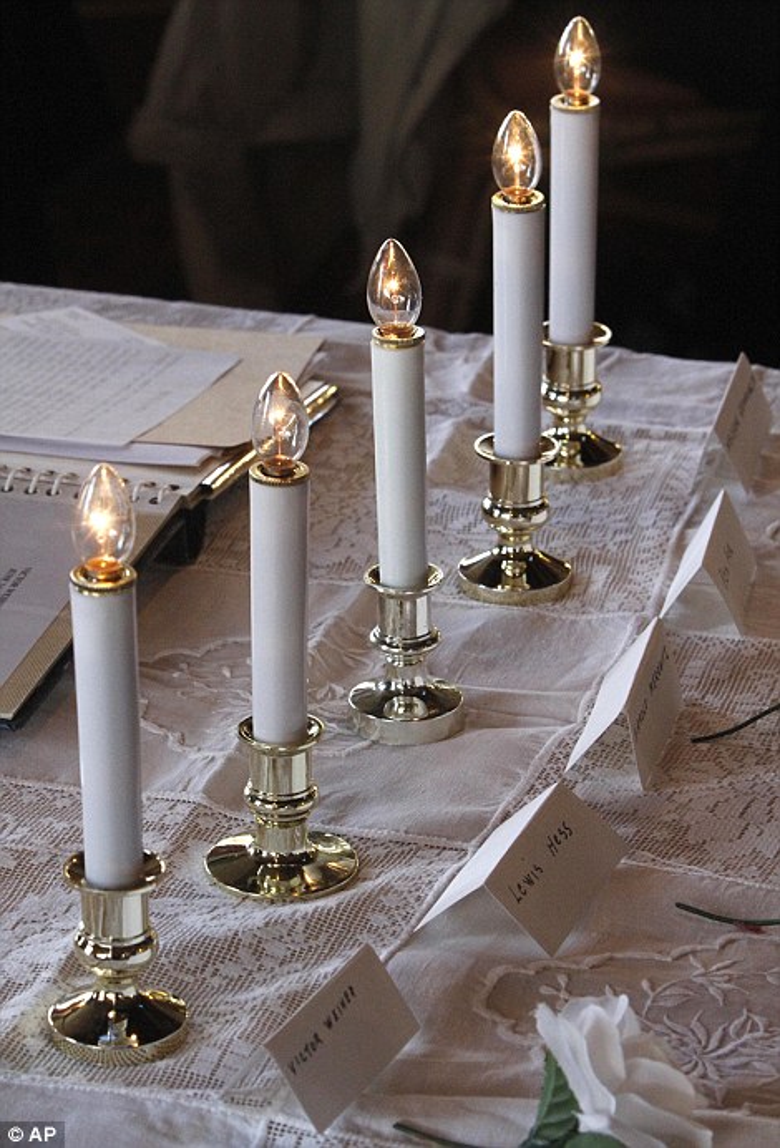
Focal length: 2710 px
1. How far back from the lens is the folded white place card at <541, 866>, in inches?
About 41.2 inches
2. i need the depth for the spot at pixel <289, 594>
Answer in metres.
About 1.037 metres
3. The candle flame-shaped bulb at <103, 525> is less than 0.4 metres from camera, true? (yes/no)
No
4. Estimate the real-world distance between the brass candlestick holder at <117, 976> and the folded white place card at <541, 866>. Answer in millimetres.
About 173 millimetres
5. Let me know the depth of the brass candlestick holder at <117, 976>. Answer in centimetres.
About 98.5 centimetres
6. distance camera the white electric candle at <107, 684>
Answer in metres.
About 0.929 metres
